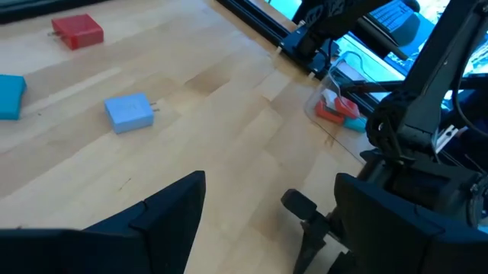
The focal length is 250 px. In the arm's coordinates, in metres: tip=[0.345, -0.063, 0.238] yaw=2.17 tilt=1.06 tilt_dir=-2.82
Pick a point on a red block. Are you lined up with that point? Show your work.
Red block: pixel (77, 29)
Going straight down, the gripper lands at: (166, 270)
Offset right in the picture: about -0.209 m
Offset up in the picture: about 0.328 m
Picture right, in the arm's axes = (cos(yaw), sin(yaw)) = (cos(2.17), sin(2.17)) = (-0.564, 0.826)
Picture up, in the arm's axes = (-sin(yaw), cos(yaw)) = (-0.826, -0.564)
Move = offset right * picture right + offset up * picture up = -0.209 * (-0.564, 0.826) + 0.328 * (-0.826, -0.564) = (-0.153, -0.358) m
Target = tip + move = (0.345, -0.063) + (-0.153, -0.358) = (0.192, -0.421) m
Distance to move = sqrt((-0.153)^2 + (-0.358)^2) = 0.389 m
Lined up (within 0.02 m)? 0.389 >= 0.02, so no
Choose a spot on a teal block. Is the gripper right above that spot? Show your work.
Teal block: pixel (12, 83)
Going straight down, the gripper lands at: (166, 270)
Offset right in the picture: about -0.238 m
Offset up in the picture: about 0.200 m
Picture right, in the arm's axes = (cos(yaw), sin(yaw)) = (cos(2.17), sin(2.17)) = (-0.564, 0.826)
Picture up, in the arm's axes = (-sin(yaw), cos(yaw)) = (-0.826, -0.564)
Move = offset right * picture right + offset up * picture up = -0.238 * (-0.564, 0.826) + 0.200 * (-0.826, -0.564) = (-0.031, -0.309) m
Target = tip + move = (0.345, -0.063) + (-0.031, -0.309) = (0.314, -0.372) m
Distance to move = sqrt((-0.031)^2 + (-0.309)^2) = 0.311 m
Lined up (within 0.02 m)? 0.311 >= 0.02, so no
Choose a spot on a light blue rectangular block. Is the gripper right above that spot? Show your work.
Light blue rectangular block: pixel (127, 109)
Going straight down, the gripper lands at: (166, 270)
Offset right in the picture: about -0.097 m
Offset up in the picture: about 0.196 m
Picture right, in the arm's axes = (cos(yaw), sin(yaw)) = (cos(2.17), sin(2.17)) = (-0.564, 0.826)
Picture up, in the arm's axes = (-sin(yaw), cos(yaw)) = (-0.826, -0.564)
Move = offset right * picture right + offset up * picture up = -0.097 * (-0.564, 0.826) + 0.196 * (-0.826, -0.564) = (-0.107, -0.191) m
Target = tip + move = (0.345, -0.063) + (-0.107, -0.191) = (0.238, -0.254) m
Distance to move = sqrt((-0.107)^2 + (-0.191)^2) = 0.219 m
Lined up (within 0.02 m)? 0.219 >= 0.02, so no
